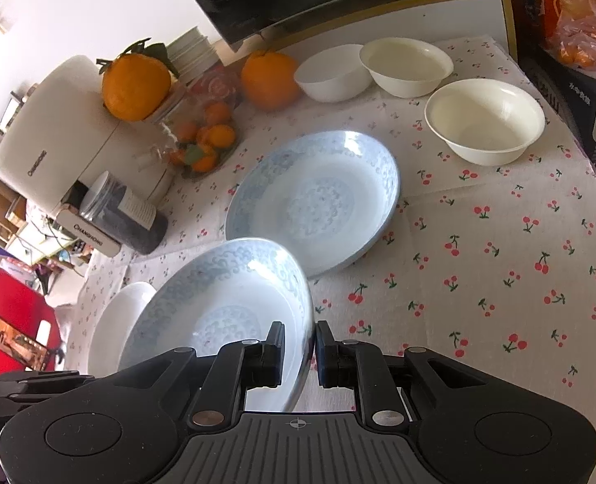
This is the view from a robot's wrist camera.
which is nearer, the cream appliance located at [64, 135] or the surface at [135, 349]
the surface at [135, 349]
which is nearer, the surface at [559, 185] or the surface at [185, 197]
the surface at [559, 185]
which is nearer, the surface at [45, 269] or the surface at [413, 176]
the surface at [413, 176]
which is nearer, the surface at [144, 52] or the surface at [389, 228]
the surface at [389, 228]
How distant is the surface at [389, 228] from the cream appliance located at [64, 135]?
442 mm
Please compute the straight-line distance between the surface at [559, 185] and the surface at [185, 197].
462 mm
how far is the surface at [45, 269] from the surface at [144, 52] in real life
1791 mm
